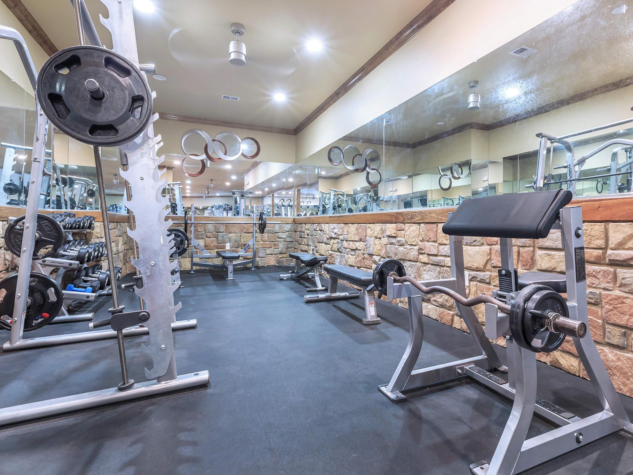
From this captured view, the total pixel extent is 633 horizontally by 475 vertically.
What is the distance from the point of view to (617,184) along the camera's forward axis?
1.43m

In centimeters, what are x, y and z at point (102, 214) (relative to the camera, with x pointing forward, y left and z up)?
(131, 90, 10)

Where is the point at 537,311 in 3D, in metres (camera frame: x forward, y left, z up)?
(0.83, -0.63, -0.21)

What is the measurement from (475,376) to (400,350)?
485 millimetres

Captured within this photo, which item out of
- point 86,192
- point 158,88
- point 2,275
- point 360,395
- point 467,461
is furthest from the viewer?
point 158,88

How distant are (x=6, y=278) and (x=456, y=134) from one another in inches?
131

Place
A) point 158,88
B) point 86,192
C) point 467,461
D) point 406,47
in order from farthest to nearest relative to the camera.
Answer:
point 158,88
point 86,192
point 406,47
point 467,461

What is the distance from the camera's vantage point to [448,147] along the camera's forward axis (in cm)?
251

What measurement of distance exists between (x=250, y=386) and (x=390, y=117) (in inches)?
117

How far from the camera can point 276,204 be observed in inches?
247

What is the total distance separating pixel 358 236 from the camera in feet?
12.1

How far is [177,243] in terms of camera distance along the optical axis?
375 cm

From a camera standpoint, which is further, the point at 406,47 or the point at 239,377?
the point at 406,47

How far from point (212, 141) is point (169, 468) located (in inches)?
227

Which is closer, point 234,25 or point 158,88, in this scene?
point 234,25

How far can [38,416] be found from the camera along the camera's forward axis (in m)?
1.29

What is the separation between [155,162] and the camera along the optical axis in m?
1.33

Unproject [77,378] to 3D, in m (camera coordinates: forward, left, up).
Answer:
(1.63, 1.24, -0.74)

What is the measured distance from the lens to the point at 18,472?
1.01 m

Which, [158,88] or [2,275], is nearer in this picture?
[2,275]

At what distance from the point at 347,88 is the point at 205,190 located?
721 cm

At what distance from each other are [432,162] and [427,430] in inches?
85.3

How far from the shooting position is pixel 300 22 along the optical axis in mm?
3147
